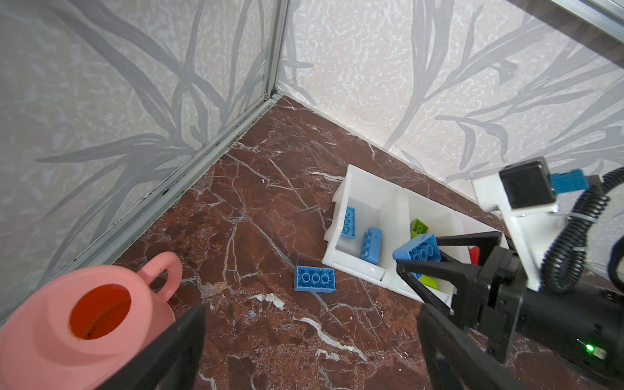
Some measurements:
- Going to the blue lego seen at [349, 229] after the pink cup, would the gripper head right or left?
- Right
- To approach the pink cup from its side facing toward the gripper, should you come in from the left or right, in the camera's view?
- Right
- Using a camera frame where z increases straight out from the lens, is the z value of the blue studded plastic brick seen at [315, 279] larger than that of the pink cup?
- Yes
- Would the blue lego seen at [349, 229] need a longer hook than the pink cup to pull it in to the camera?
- Yes
